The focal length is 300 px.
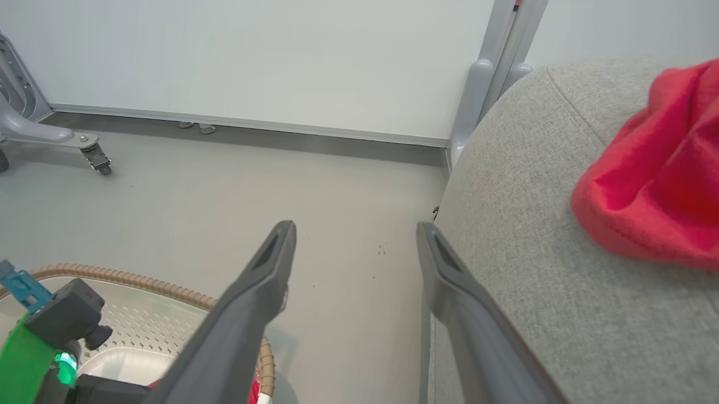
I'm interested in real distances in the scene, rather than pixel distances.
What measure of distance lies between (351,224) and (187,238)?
281 millimetres

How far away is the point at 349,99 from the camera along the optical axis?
0.582 meters

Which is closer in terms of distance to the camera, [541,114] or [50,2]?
[541,114]

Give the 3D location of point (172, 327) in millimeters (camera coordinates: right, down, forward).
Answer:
(-194, 131, 300)

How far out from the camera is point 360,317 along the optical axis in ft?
1.355

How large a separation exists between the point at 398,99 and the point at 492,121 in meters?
0.330

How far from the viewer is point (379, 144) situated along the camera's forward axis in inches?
28.66

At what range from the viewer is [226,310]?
0.233 ft

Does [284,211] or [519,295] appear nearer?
[519,295]

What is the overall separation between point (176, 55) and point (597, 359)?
70.6cm

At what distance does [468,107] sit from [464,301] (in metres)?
0.546

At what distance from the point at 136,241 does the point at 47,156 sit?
409 mm

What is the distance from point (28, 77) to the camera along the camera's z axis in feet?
1.974

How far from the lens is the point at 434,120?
0.596 m

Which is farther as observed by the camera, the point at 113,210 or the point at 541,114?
the point at 113,210

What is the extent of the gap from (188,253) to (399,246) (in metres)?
0.345

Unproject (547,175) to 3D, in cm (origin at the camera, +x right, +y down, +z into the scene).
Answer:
(10.4, -1.4, 17.2)

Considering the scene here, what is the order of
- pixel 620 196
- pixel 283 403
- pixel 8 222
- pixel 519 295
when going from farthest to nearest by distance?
1. pixel 8 222
2. pixel 283 403
3. pixel 519 295
4. pixel 620 196

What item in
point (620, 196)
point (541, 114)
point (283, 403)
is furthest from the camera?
point (283, 403)

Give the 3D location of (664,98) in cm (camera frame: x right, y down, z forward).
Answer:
(12.4, -4.2, 12.4)

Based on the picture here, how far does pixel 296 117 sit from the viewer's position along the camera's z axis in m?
0.620

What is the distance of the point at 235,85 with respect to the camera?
1.920ft

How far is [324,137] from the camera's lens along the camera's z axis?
738 millimetres
